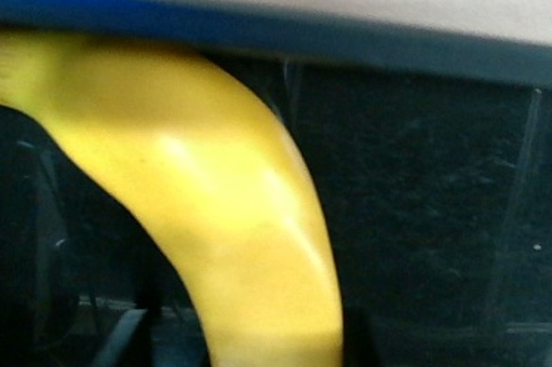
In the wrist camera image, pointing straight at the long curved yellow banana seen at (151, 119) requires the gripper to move up.
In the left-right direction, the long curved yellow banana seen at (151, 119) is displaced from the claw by two centimetres to the left.
